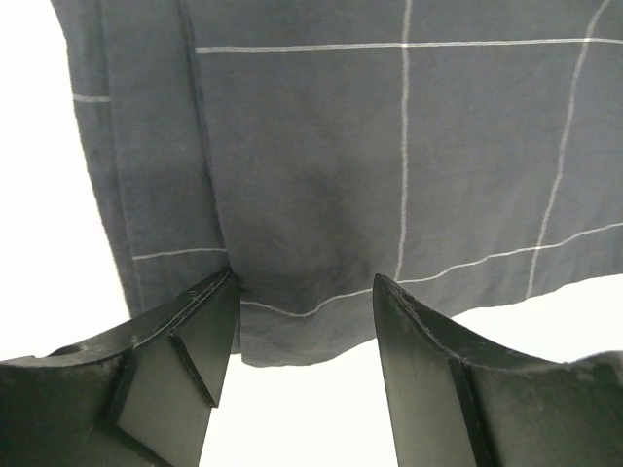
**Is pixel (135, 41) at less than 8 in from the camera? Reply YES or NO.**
YES

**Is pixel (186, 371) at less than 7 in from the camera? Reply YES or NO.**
YES

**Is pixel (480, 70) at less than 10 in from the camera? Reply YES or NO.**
YES

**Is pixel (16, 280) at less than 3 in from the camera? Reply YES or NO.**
NO

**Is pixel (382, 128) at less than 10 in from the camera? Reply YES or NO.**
YES

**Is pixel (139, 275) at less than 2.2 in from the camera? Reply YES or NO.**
NO

